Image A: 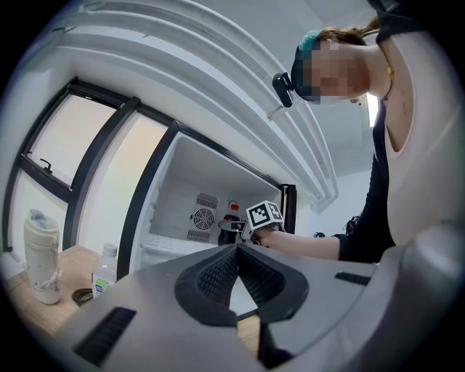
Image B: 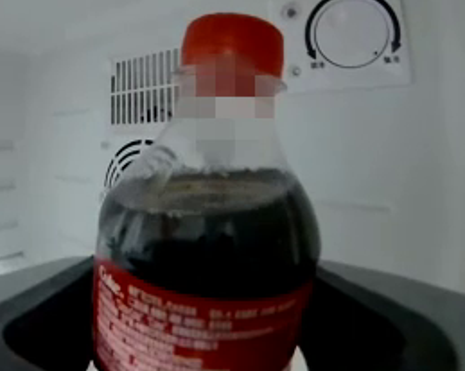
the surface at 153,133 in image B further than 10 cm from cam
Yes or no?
Yes.

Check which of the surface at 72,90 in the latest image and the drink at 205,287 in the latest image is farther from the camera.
surface at 72,90 in the latest image

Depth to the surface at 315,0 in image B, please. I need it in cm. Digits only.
11.3

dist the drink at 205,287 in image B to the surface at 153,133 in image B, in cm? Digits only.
12.0

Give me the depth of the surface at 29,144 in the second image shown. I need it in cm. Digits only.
22.5

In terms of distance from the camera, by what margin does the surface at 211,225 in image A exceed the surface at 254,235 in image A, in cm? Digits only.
11.8

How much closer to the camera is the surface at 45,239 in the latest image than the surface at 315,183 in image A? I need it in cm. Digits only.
152.2

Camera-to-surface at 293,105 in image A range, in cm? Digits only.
68.7

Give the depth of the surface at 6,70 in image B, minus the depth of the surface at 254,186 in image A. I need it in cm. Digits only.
-17.7

